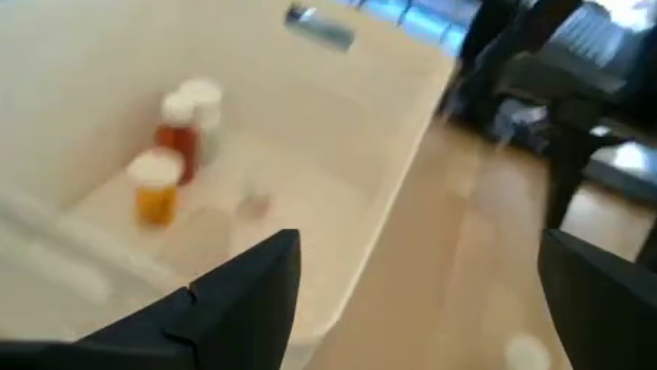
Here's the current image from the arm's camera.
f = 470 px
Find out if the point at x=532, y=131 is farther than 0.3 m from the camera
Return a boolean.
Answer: true
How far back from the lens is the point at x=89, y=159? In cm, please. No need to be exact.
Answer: 47
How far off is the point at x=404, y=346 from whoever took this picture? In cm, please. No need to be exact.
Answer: 46
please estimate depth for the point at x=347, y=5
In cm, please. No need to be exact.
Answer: 48
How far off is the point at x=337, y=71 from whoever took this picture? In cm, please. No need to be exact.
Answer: 52
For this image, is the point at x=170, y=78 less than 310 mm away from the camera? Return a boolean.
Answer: false
